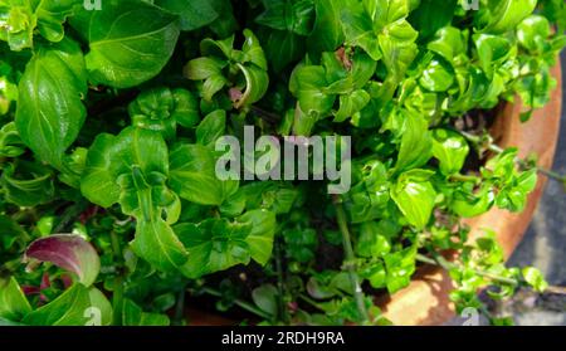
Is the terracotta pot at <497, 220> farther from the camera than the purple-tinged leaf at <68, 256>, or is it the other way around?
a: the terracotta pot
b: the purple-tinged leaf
a: the terracotta pot
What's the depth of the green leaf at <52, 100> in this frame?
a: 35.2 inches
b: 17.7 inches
b: 17.7 inches
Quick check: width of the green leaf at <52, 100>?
1.1 inches.
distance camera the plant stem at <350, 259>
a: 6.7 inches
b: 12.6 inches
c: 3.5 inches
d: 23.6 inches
d: 23.6 inches
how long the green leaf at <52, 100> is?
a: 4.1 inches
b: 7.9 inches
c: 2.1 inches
c: 2.1 inches
